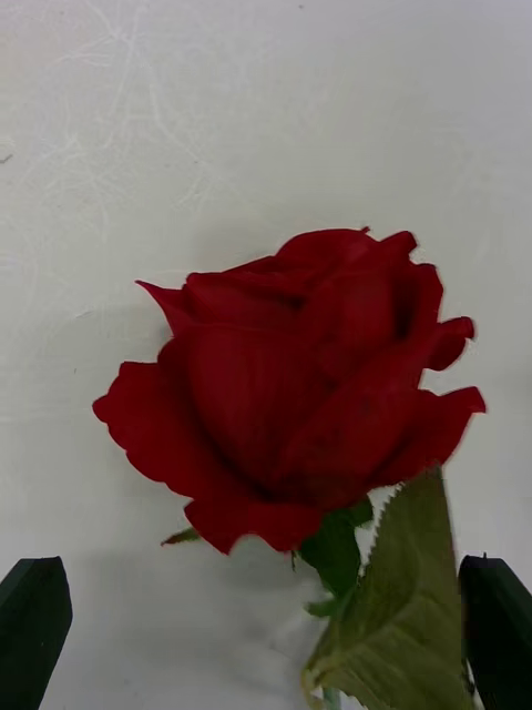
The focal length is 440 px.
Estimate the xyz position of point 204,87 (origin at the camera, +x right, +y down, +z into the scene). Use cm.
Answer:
(-1.8, -8.0, 12.8)

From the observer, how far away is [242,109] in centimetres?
13.1

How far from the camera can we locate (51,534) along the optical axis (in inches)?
5.17

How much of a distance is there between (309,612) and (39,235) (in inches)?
5.89

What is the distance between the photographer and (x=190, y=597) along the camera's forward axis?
14.2 centimetres

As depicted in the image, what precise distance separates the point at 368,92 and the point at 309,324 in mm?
98

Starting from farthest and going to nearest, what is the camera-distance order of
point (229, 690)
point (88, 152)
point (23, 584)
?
point (229, 690)
point (88, 152)
point (23, 584)

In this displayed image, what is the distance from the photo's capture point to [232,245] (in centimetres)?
13.4

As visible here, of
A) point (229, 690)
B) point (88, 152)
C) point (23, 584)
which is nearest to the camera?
point (23, 584)

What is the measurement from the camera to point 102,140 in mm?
124

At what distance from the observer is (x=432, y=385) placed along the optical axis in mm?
152

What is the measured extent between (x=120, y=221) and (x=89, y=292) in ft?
0.074

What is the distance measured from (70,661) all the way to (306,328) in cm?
13.4

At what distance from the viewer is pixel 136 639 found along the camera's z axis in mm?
140

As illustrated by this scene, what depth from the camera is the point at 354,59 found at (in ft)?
0.447

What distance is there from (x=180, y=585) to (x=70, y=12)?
0.174m

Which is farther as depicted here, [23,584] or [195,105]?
[195,105]

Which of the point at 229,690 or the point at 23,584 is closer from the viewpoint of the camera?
the point at 23,584

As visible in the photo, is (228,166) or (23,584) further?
(228,166)

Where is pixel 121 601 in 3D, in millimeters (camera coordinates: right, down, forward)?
(-45, 79, 138)

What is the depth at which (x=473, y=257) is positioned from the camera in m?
0.151

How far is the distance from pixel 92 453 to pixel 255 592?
2.85 inches

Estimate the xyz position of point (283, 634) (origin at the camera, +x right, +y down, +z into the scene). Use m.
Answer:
(0.007, 0.097, 0.150)
